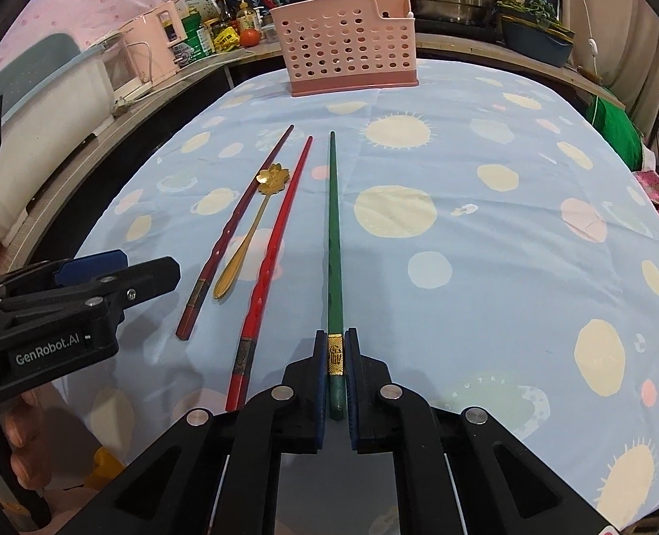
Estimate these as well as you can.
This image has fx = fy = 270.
Which is nearer to us in this shot, the pink perforated utensil holder at 349,45 or the bright red chopstick at 272,258?
A) the pink perforated utensil holder
B) the bright red chopstick
Answer:
B
Which is nearer to us in this shot, the spot at 270,341 or the green chopstick at 335,240?
A) the green chopstick at 335,240
B) the spot at 270,341
Answer:
B
Which is nearer to us in this shot, the spot at 312,429 or the gold flower-bowled spoon at 247,236?
A) the spot at 312,429
B) the gold flower-bowled spoon at 247,236
Answer:
A
Which is nearer to us in this shot, the spot at 347,429 or the spot at 281,60?
A) the spot at 347,429
B) the spot at 281,60
Answer:
A
Which is nearer to us in this shot, the spot at 300,440 or the spot at 262,278?
A) the spot at 262,278
B) the spot at 300,440
Answer:
B
Less than 0.1m between the lens and the spot at 190,153?
A) No
B) Yes
Answer:
A
Any idea how far the gold flower-bowled spoon at 247,236 is from the pink perforated utensil holder at 349,45?
A) 0.433m
B) 0.293m
Answer:
B
